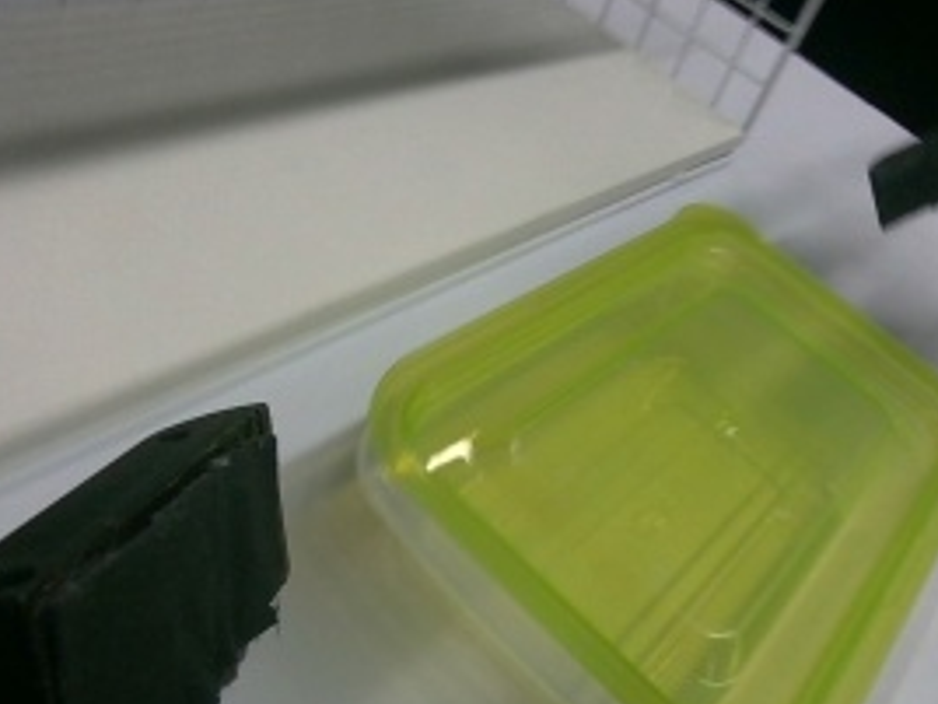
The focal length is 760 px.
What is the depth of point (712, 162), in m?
0.359
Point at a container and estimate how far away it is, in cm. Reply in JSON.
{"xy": [673, 457], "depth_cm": 23.7}
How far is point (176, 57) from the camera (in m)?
0.251
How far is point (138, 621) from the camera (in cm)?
6.3
